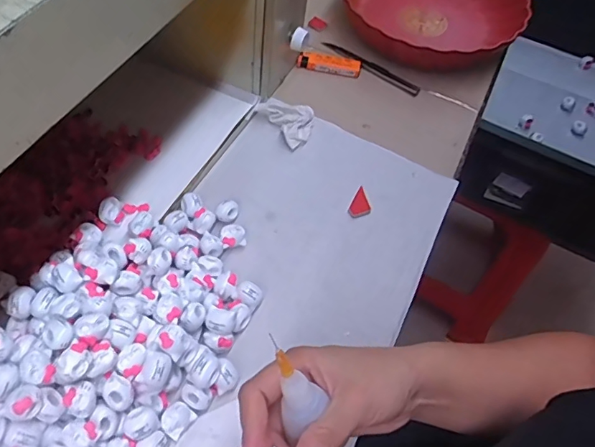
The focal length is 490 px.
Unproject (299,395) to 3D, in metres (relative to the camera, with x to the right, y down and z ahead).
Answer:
(0.000, 0.092, 0.268)

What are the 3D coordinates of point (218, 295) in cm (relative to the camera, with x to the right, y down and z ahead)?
(-7.2, 6.5, 43.8)

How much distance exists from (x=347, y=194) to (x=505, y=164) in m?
0.325

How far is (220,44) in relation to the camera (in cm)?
52.0

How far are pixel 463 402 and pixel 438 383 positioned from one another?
29 millimetres

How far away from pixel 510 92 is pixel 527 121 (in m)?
0.110

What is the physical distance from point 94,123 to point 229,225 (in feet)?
0.649

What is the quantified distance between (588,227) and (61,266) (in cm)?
71.6

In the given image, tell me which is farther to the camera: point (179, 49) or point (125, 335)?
point (179, 49)

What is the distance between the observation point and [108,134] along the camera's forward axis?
20.19 inches

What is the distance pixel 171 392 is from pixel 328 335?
0.473ft

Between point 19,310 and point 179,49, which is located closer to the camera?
point 19,310

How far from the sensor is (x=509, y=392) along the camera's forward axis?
34.1 cm

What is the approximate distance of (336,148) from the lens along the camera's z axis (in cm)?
55.5

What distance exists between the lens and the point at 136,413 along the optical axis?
0.366 meters

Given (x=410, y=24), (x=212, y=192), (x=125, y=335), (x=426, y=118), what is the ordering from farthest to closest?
(x=410, y=24)
(x=426, y=118)
(x=212, y=192)
(x=125, y=335)

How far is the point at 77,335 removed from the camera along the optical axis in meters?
0.350

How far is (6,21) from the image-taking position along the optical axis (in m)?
0.214

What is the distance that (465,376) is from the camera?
331 millimetres

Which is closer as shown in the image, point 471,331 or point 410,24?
point 410,24

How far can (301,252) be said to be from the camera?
487 mm

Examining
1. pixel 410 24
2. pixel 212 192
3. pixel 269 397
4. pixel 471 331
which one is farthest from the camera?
pixel 471 331

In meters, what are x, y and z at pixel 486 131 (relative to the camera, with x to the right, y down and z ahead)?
(0.260, -0.129, 0.697)
